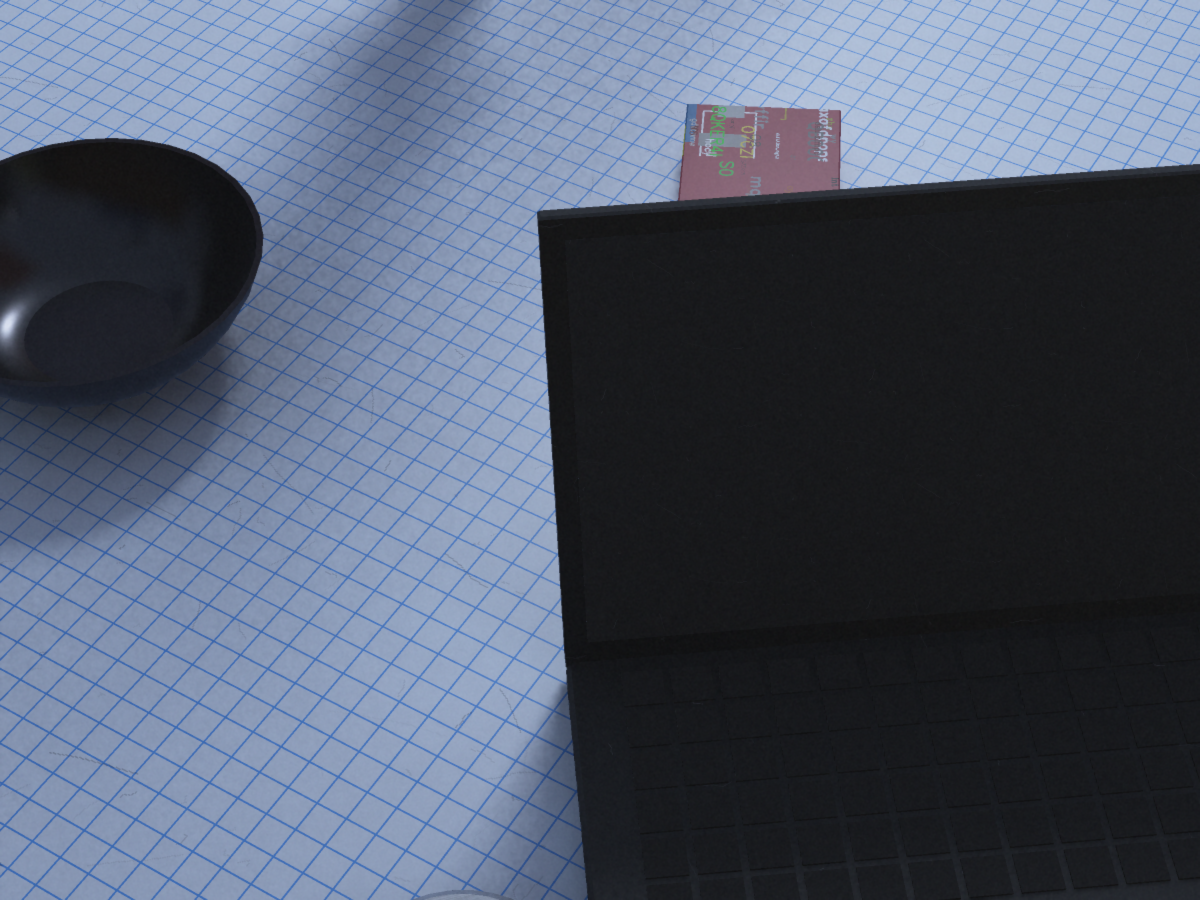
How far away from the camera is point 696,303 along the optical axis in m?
0.767

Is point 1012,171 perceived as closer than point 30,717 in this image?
No

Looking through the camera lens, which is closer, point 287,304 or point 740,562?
point 740,562

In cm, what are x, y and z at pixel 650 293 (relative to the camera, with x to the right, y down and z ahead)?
(1.8, -5.6, 76.3)

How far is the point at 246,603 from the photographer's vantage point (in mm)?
872

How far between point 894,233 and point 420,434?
26.2 cm

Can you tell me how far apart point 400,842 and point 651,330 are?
0.212 m

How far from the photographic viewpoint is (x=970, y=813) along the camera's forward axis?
0.784 meters

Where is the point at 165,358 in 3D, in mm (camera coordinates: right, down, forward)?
(-182, -38, 897)

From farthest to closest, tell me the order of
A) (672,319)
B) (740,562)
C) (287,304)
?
(287,304), (740,562), (672,319)

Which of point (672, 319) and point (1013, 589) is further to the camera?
point (1013, 589)

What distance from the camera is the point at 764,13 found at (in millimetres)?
1138

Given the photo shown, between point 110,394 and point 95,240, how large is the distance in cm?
12.9

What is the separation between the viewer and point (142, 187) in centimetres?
100.0

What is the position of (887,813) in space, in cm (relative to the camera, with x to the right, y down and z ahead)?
(10.6, 13.4, 78.6)

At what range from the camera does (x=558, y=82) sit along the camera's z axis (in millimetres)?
1100

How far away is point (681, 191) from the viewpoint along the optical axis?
100.0 cm

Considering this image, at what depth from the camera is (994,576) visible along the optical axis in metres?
0.831

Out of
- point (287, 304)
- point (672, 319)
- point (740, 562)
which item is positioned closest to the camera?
point (672, 319)

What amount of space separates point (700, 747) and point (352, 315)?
293 mm

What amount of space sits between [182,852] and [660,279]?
10.87 inches

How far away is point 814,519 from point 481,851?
0.176 metres

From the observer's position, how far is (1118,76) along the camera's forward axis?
109.7cm
